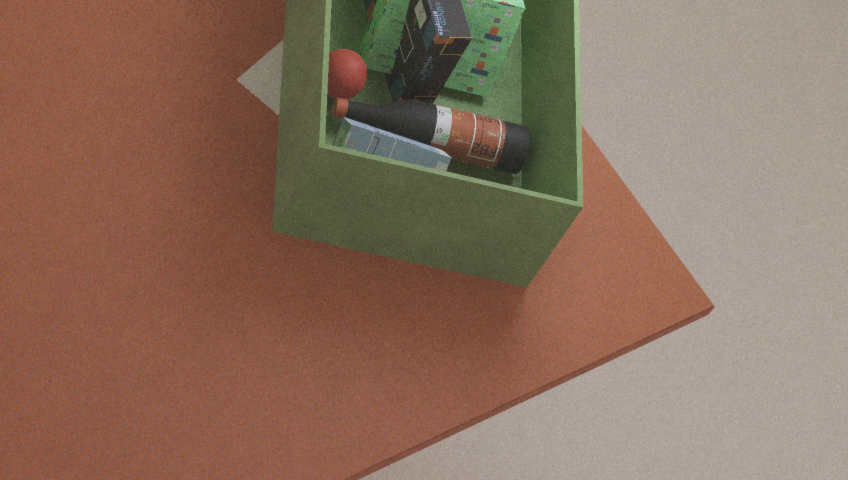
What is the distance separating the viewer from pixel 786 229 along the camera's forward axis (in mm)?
5719

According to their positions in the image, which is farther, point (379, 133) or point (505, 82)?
point (505, 82)

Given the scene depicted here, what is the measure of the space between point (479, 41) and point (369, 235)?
0.391 m

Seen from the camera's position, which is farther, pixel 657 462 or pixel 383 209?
pixel 657 462

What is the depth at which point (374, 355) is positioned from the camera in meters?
4.002

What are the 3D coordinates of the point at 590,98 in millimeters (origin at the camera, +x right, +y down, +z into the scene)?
(344, -292, 5730)

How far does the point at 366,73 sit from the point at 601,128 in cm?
158.0

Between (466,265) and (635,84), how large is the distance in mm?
1755

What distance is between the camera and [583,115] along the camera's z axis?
5697 millimetres

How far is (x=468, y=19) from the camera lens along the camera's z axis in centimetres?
423.1

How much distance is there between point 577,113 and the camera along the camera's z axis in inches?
161.07

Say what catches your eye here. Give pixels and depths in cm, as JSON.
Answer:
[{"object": "box", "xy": [388, 145], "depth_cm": 407.3}]

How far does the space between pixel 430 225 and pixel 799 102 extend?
2072 mm

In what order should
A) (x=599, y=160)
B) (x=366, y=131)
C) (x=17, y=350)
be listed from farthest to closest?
1. (x=599, y=160)
2. (x=366, y=131)
3. (x=17, y=350)

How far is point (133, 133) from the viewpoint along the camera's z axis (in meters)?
4.070

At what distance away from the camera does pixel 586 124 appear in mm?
5686

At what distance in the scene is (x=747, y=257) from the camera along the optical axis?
5.640m

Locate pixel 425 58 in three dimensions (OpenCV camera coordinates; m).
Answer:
(0.002, -0.272, 4.154)
